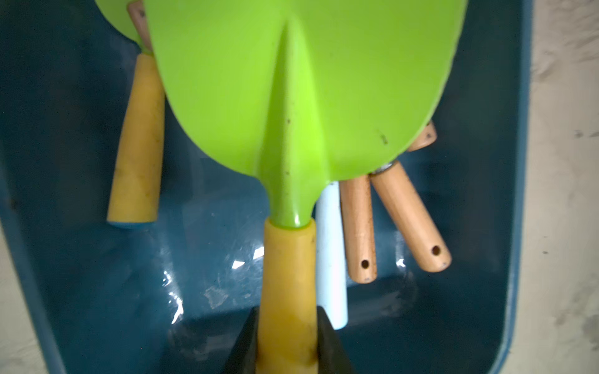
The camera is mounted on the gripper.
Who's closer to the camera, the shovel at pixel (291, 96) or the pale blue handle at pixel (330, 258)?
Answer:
The shovel.
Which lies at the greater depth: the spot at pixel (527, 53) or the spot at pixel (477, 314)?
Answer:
The spot at pixel (477, 314).
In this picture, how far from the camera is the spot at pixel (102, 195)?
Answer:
12.4 centimeters.
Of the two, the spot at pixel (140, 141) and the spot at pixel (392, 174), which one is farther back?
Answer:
The spot at pixel (392, 174).
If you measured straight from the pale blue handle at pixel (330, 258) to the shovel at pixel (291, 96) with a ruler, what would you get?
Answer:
13.5 centimeters.
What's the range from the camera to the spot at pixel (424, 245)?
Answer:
15.1 centimeters.
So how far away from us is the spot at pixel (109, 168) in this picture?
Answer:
13.0 centimeters.
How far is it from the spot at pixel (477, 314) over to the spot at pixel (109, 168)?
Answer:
25.4 centimeters.
